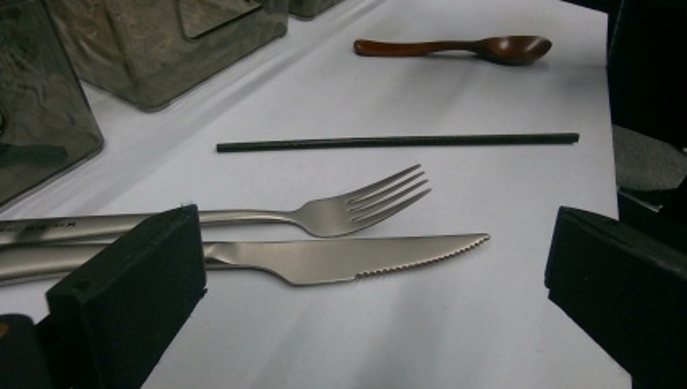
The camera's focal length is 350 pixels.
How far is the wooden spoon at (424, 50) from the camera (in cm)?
31.2
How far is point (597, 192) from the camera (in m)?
0.214
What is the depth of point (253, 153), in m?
0.198
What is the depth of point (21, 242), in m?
0.142
